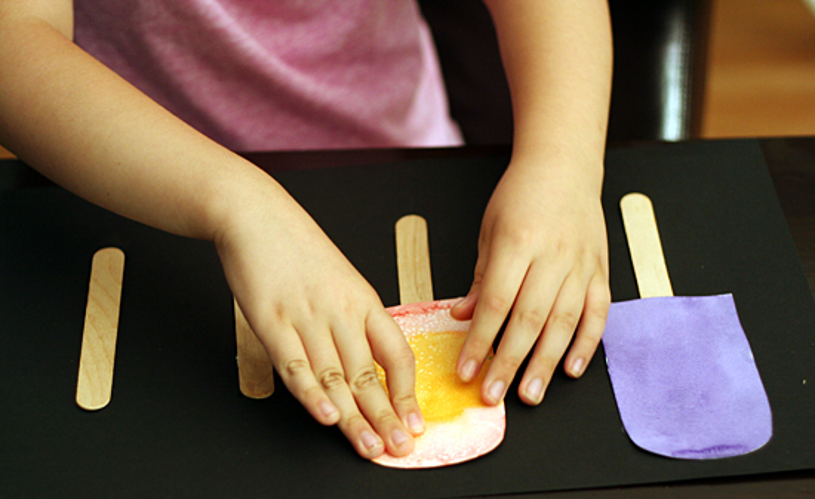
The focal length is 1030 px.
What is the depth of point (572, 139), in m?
0.622
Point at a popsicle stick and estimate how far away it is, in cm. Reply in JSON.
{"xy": [100, 329], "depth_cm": 59.5}
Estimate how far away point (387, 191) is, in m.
0.660
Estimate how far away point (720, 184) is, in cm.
64.8
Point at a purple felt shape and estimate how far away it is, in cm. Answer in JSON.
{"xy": [686, 376], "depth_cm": 55.4}
